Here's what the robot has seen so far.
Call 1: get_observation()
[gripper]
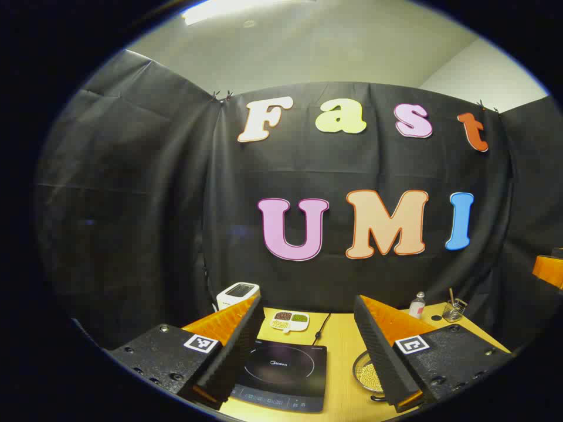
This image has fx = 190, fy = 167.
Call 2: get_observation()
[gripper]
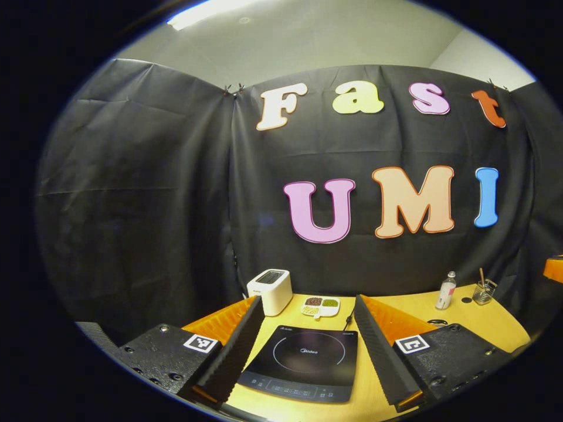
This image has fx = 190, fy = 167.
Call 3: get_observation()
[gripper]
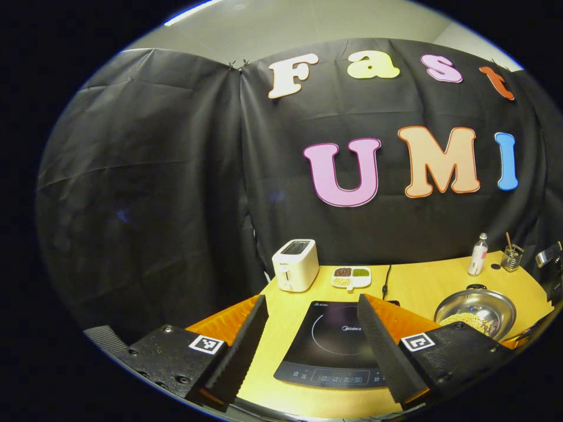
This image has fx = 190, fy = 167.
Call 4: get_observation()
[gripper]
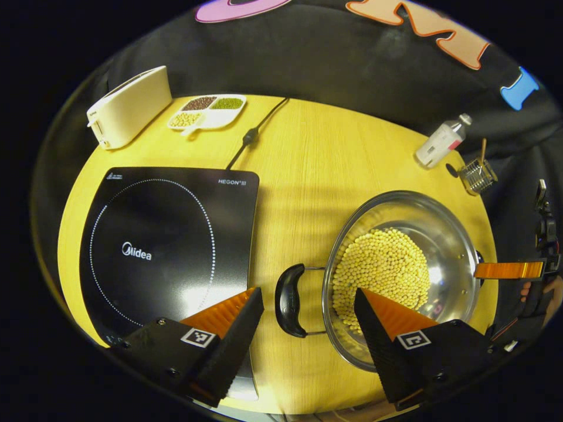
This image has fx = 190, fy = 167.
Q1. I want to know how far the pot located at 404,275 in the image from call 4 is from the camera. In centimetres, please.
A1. I'd estimate 21.9 centimeters.

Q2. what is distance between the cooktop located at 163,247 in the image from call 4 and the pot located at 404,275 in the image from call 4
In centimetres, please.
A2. Straight line: 32.0 centimeters.

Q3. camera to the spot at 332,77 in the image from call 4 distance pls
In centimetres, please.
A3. I'd estimate 31.1 centimeters.

